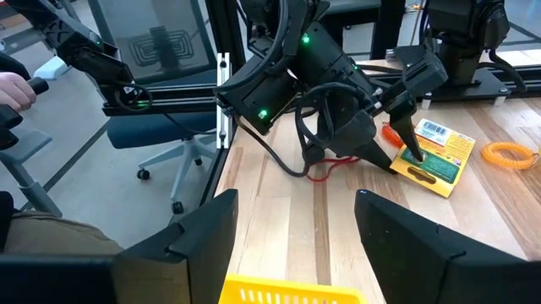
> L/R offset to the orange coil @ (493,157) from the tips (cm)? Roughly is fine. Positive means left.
-26
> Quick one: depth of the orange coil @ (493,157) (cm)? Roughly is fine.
34
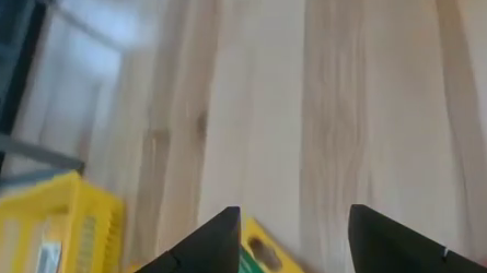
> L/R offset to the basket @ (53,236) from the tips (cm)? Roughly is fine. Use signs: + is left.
23
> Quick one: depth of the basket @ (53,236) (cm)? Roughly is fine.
36
